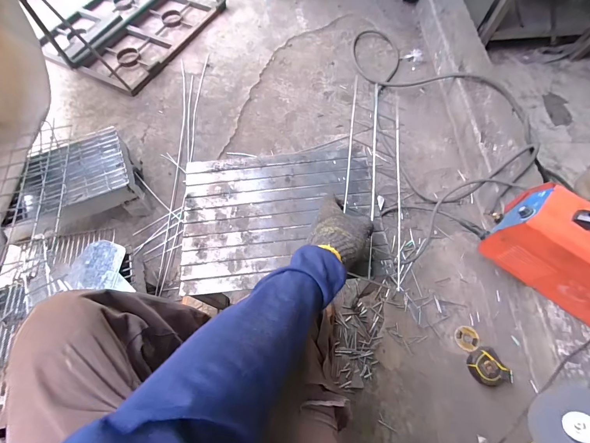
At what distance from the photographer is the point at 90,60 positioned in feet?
4.04

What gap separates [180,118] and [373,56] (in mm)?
839

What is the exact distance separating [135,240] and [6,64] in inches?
28.54

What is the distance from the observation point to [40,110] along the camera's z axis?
3.102ft

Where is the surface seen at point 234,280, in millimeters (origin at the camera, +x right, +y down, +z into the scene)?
(-98, 95, 483)

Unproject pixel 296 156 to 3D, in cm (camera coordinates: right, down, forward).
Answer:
(0.3, -12.7, 57.9)

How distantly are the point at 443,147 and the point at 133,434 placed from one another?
1.16 meters

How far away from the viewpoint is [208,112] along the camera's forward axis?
115.9cm

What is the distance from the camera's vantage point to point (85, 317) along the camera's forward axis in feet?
1.26

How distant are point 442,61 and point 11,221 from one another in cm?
149.4

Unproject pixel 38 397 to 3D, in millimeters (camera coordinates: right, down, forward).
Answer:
(-274, 187, 318)

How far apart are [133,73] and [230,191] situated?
1087 mm

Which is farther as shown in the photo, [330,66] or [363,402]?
[330,66]

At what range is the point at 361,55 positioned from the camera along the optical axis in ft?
4.16

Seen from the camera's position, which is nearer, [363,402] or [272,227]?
[272,227]

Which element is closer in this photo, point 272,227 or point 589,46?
point 272,227

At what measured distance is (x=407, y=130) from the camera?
1.10 m

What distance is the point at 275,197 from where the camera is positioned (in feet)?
1.78

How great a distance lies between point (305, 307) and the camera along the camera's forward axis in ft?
0.94

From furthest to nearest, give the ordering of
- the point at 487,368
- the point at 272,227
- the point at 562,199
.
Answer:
the point at 487,368 > the point at 562,199 > the point at 272,227

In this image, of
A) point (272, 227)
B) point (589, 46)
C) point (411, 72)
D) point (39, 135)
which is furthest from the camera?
point (589, 46)

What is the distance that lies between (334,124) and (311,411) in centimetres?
99.3

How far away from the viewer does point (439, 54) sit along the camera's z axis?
1.17 metres
